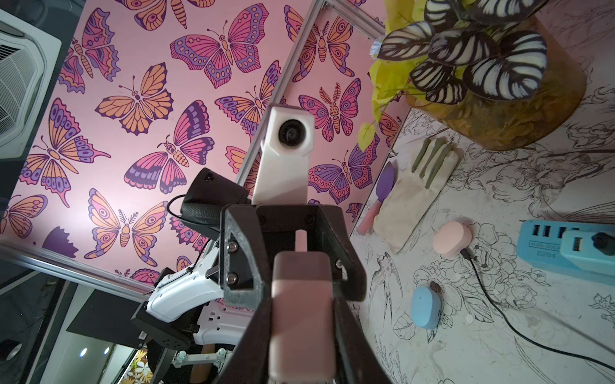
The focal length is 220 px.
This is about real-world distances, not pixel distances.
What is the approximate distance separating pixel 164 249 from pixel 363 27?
3.007ft

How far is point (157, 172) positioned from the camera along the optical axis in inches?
26.32

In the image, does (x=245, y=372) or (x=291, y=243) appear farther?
(x=291, y=243)

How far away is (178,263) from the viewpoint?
2.357 ft

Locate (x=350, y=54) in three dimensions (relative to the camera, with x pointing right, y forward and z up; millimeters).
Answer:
(156, 697, 402)

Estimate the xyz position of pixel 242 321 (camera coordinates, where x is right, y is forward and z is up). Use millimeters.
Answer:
(-120, 436, -250)

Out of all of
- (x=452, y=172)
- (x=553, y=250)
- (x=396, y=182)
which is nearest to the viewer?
(x=553, y=250)

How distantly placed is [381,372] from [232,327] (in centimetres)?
44.8

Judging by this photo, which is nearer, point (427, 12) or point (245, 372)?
point (245, 372)

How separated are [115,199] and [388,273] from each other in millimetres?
799

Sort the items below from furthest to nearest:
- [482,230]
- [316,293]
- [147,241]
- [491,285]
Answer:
[147,241], [482,230], [491,285], [316,293]

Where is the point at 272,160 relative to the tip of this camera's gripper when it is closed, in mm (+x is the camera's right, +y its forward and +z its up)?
(-24, 81, 72)

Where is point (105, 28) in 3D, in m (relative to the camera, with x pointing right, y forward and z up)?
(-0.542, 0.595, 0.410)

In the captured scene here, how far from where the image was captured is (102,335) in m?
0.733

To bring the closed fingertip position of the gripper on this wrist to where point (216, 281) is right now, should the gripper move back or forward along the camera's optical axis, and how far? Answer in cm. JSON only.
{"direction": "forward", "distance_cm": 19.2}

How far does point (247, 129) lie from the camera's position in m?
0.687

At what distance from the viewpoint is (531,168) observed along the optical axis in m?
0.313

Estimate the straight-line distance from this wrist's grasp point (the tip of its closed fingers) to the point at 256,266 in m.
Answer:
0.031

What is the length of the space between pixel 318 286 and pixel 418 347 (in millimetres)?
388

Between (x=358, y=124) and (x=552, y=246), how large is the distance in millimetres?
571

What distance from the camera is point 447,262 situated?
37.1 cm

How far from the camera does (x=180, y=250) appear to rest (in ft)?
2.338

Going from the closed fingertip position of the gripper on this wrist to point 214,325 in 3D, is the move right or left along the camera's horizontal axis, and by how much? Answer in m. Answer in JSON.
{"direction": "left", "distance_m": 0.172}

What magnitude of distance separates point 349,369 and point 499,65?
289 millimetres

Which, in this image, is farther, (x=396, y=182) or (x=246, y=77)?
(x=246, y=77)

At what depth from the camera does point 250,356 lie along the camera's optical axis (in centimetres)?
6.5

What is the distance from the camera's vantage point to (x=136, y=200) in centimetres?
67.1
